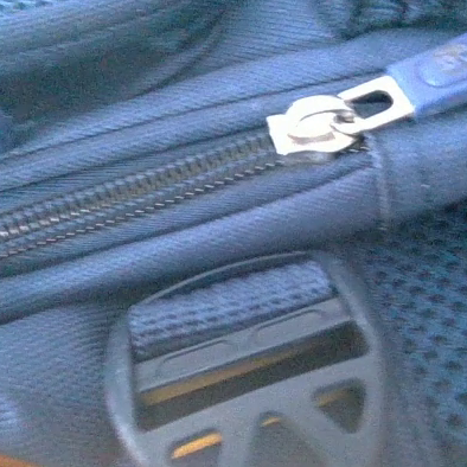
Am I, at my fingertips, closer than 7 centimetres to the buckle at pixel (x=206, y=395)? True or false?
true
